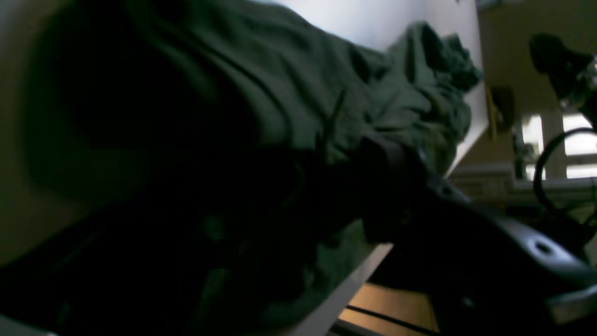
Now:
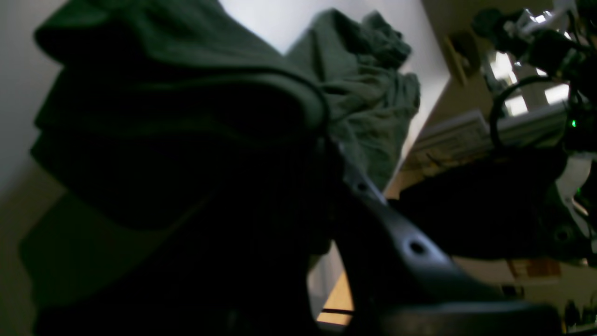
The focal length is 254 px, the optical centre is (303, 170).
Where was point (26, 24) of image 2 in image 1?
out of view
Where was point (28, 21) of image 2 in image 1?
out of view
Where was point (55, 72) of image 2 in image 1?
out of view
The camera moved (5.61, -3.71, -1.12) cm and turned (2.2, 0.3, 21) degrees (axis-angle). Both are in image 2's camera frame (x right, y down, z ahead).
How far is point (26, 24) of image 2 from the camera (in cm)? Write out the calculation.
Match in image 1: out of view, so can't triangulate
Estimated depth ~ 11.6 cm
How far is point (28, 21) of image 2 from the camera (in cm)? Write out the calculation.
Match in image 1: out of view, so can't triangulate
Estimated depth ~ 11.7 cm
